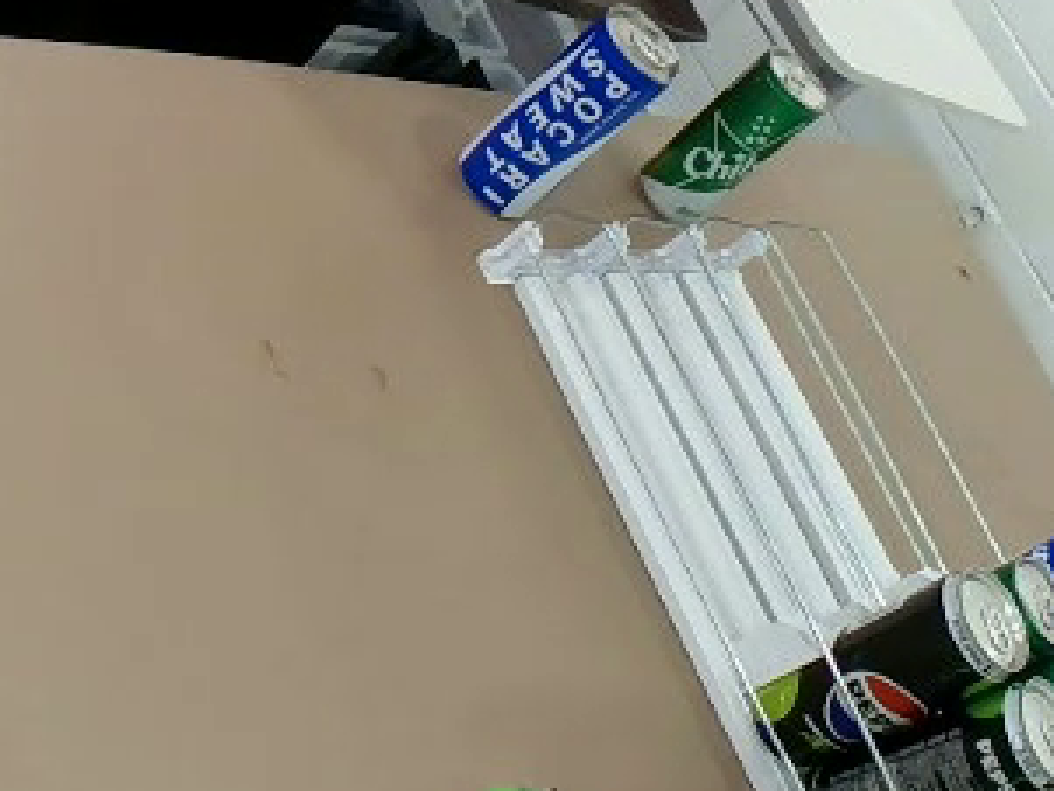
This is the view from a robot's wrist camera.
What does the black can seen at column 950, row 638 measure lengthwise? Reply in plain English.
close to 137 millimeters

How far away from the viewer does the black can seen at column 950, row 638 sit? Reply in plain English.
It's roughly 556 millimeters from the lens.

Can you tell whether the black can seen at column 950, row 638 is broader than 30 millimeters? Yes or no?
Yes.

